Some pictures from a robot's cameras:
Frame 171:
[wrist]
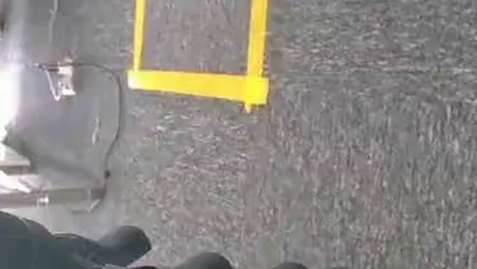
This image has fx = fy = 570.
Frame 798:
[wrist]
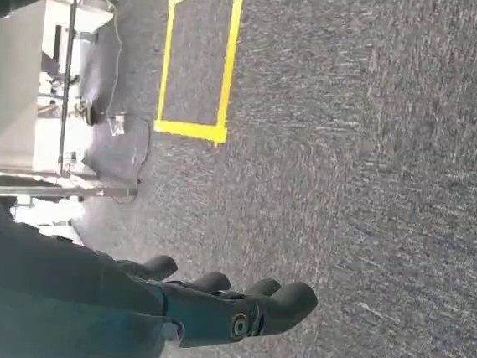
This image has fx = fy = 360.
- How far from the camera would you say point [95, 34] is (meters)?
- 1.826 m
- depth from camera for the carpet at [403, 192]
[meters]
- 0.540 m
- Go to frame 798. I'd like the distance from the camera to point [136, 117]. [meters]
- 1.291 m
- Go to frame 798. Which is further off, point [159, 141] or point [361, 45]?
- Point [159, 141]
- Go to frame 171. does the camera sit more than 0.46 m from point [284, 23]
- Yes
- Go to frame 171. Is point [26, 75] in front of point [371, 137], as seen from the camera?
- No
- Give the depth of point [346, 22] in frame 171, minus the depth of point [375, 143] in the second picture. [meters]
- 0.111 m
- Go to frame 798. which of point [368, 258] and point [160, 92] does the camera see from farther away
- Point [160, 92]
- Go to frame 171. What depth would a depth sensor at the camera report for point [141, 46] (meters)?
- 1.076 m
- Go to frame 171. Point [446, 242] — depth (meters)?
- 0.570 m
